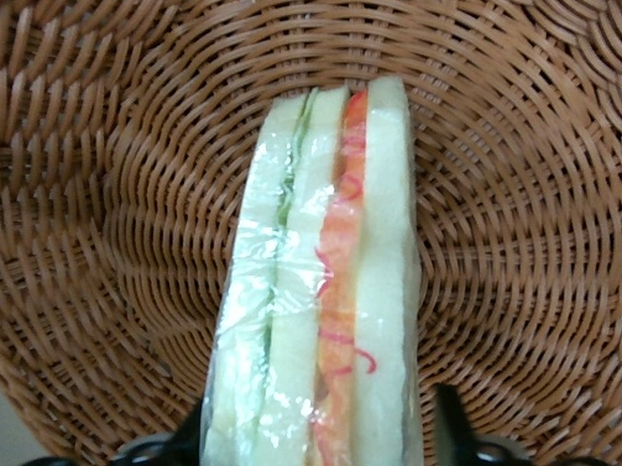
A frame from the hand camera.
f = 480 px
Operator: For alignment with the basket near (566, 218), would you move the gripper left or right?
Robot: Right for the basket near (566, 218).
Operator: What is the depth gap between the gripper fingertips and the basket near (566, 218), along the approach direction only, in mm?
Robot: The basket near (566, 218) is 19 mm ahead.
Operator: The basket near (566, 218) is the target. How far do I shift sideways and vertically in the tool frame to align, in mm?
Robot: You'd move 83 mm to the right and 61 mm up.
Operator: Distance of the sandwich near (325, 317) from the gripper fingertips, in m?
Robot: My estimate: 0.056 m.
